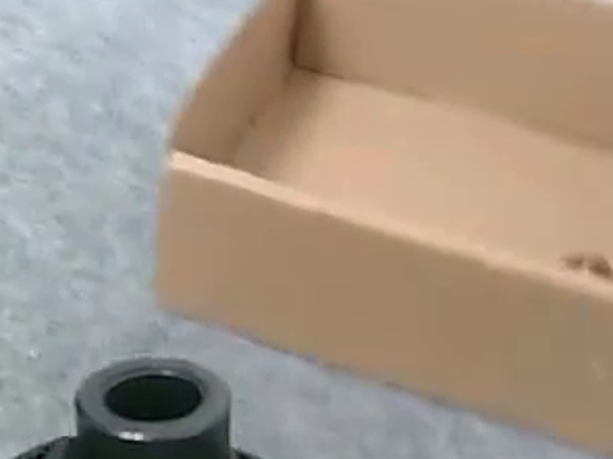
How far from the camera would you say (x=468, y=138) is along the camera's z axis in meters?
0.453

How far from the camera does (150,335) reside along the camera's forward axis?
1.085 feet

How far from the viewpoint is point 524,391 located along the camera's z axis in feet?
1.045

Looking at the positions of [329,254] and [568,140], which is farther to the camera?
[568,140]

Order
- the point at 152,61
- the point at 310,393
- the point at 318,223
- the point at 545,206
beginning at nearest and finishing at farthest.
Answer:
1. the point at 318,223
2. the point at 310,393
3. the point at 545,206
4. the point at 152,61

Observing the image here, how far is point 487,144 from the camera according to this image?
45.3 cm

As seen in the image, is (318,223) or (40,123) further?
(40,123)

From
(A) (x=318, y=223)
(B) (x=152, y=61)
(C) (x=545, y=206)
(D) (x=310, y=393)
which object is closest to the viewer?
(A) (x=318, y=223)

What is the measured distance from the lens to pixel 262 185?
0.980ft

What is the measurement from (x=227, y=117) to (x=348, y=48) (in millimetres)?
112

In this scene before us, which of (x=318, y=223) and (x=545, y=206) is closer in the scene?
(x=318, y=223)

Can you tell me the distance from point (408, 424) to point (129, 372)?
217 millimetres

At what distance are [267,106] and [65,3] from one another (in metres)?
0.134

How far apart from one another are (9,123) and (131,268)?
0.338 feet

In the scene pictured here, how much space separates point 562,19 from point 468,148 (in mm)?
67

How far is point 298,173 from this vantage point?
1.349 feet

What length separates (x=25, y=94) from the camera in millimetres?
424

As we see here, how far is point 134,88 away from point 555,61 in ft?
0.635

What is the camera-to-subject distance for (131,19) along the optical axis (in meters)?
0.487

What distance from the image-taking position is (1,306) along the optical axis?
327mm

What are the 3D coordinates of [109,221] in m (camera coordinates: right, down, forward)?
(-0.079, -0.004, 0.371)

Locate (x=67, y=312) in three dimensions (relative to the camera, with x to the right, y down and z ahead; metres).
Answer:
(-0.086, 0.030, 0.331)

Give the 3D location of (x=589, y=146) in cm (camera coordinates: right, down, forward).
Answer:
(13.2, -3.8, 46.4)
